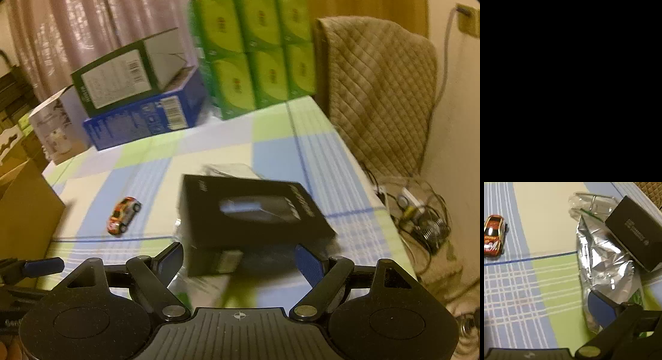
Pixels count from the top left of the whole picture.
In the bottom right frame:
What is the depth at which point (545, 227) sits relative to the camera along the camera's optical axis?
0.947 ft

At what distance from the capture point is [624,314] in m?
0.094

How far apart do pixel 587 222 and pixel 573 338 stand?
0.480 ft

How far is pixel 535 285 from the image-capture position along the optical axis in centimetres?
23.0

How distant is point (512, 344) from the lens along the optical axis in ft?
0.604

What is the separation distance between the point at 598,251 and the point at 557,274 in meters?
0.056

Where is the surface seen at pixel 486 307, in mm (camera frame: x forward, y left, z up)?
(197, 86, -40)

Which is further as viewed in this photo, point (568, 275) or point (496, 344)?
point (568, 275)

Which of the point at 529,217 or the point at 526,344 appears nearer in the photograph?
the point at 526,344

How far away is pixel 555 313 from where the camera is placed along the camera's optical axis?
217mm

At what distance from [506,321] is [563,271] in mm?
94

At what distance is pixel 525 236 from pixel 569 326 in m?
0.134

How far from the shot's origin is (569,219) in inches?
12.33

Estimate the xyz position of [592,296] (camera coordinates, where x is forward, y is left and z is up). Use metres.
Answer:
(0.137, -0.013, -0.017)

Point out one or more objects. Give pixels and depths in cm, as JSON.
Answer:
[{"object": "small orange toy car", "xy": [492, 239], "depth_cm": 22.7}, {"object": "crumpled silver foil bag", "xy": [604, 264], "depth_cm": 23.8}, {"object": "black box", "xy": [637, 233], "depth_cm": 21.4}]

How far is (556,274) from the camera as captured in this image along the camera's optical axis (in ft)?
0.810

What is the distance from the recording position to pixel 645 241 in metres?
0.210

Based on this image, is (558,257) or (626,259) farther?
(558,257)
